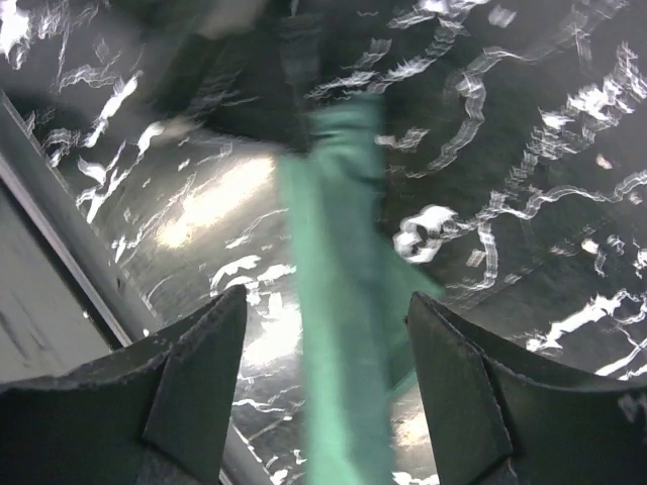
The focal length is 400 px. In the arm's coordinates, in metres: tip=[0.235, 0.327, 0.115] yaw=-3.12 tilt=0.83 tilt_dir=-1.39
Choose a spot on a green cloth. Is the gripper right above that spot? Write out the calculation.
Green cloth: pixel (356, 285)
Going straight down, the gripper lands at: (346, 274)
Offset right in the picture ≈ 0.005 m
Offset up in the picture ≈ -0.007 m
Picture right, in the arm's axes = (cos(yaw), sin(yaw)) = (cos(-3.12), sin(-3.12)) = (-1.000, -0.022)
Picture up, in the arm's axes = (-sin(yaw), cos(yaw)) = (0.022, -1.000)
Move = offset right * picture right + offset up * picture up = 0.005 * (-1.000, -0.022) + (-0.007) * (0.022, -1.000) = (-0.005, 0.007) m
New position = tip + move = (0.235, 0.327) + (-0.005, 0.007) = (0.230, 0.334) m
Length of the move = sqrt((-0.005)^2 + 0.007^2) = 0.009 m
Lined up (within 0.02 m)? 0.009 < 0.02, so yes
